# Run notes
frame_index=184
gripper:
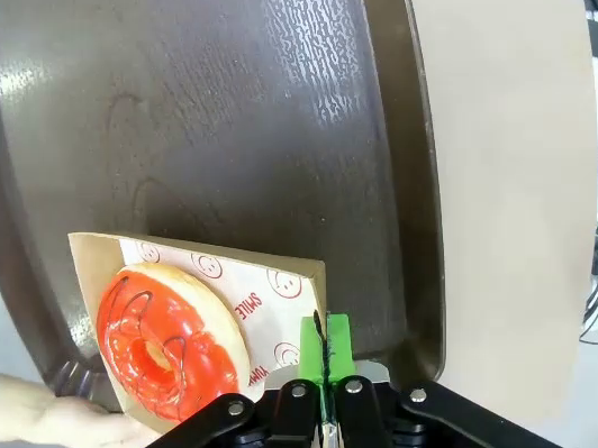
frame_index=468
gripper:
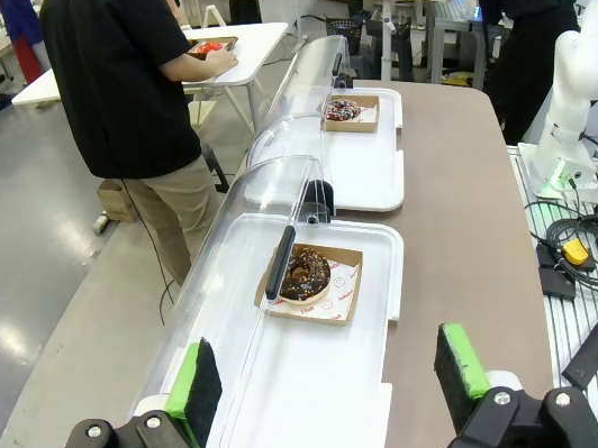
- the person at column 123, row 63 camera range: 77.1 cm
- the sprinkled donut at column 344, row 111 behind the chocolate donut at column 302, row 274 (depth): 30.3 cm
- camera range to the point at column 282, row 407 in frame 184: 9.9 cm
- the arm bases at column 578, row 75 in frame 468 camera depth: 71.3 cm
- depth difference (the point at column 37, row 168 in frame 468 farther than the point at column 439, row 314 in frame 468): 197.8 cm
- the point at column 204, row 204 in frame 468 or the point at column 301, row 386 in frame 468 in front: The point at column 301, row 386 in frame 468
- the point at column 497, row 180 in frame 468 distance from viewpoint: 77.1 cm
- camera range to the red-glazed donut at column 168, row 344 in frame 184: 17.0 cm
